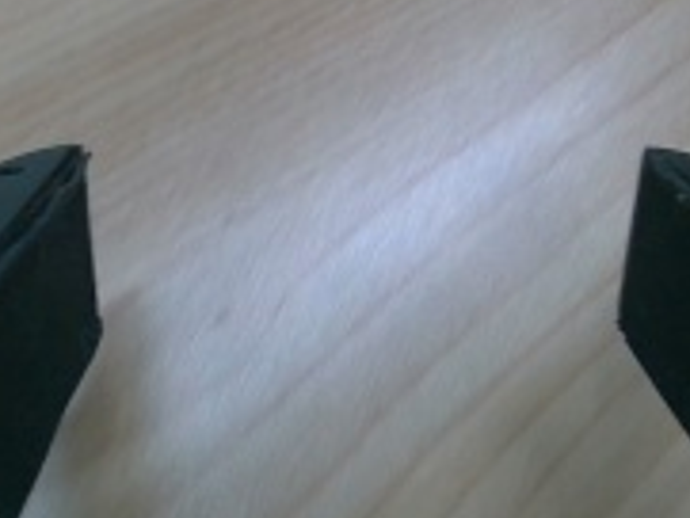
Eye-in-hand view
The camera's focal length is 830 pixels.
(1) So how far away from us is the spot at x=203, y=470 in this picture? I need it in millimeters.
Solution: The camera is 112 millimeters from the spot at x=203, y=470.
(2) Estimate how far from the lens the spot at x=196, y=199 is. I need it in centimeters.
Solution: Estimated at 12.6 centimeters.
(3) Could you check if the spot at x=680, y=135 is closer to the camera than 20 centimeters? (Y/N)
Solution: Y
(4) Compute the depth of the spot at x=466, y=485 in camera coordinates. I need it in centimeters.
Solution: Its depth is about 11.5 centimeters.
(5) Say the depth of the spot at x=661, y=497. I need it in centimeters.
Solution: I'd say 11.7 centimeters.
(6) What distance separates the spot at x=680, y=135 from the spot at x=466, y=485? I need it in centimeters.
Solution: Roughly 7.0 centimeters.
